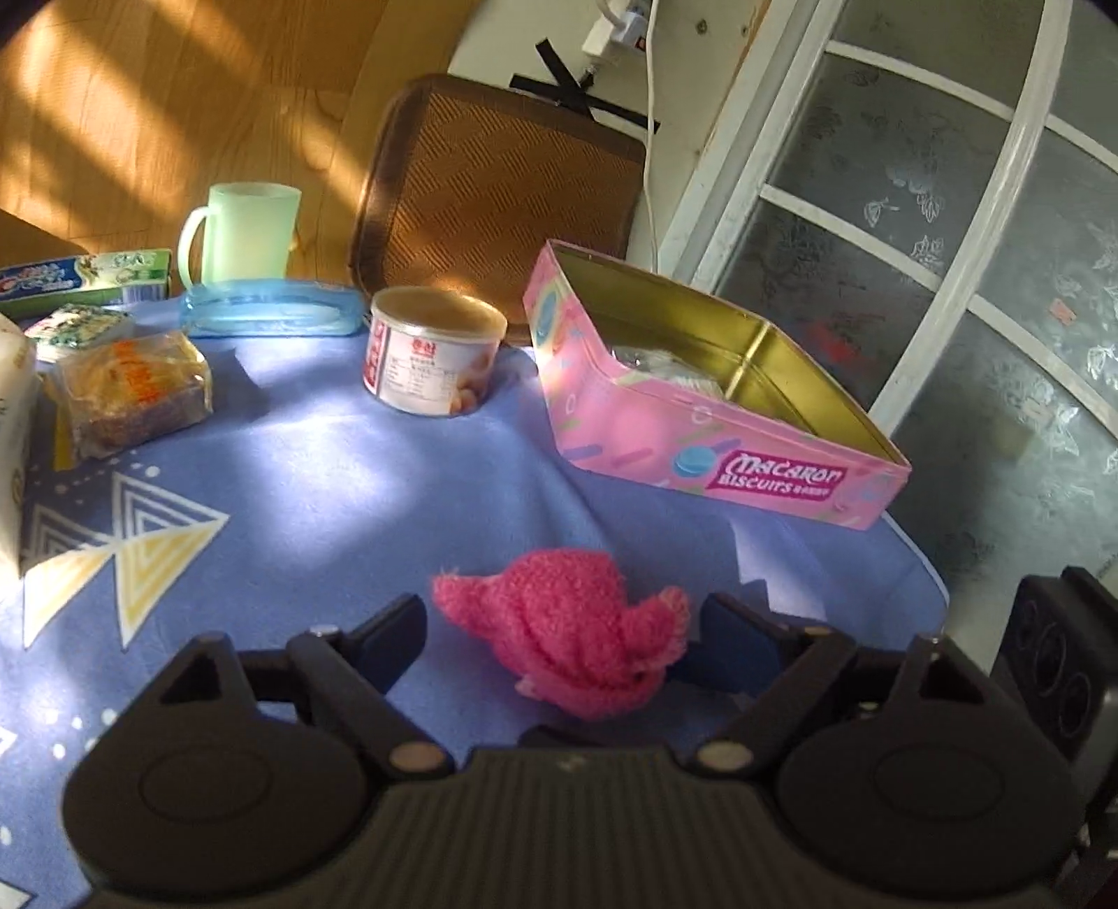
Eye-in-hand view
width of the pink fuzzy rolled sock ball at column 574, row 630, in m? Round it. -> 0.06 m
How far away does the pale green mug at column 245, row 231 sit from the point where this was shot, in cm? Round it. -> 31 cm
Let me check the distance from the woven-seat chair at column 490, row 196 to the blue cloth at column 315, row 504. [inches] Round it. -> 16 in
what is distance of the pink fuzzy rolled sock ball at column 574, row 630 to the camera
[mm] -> 159 mm
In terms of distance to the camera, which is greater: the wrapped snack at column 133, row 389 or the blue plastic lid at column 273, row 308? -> the blue plastic lid
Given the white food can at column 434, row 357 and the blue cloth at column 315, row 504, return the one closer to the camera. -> the blue cloth
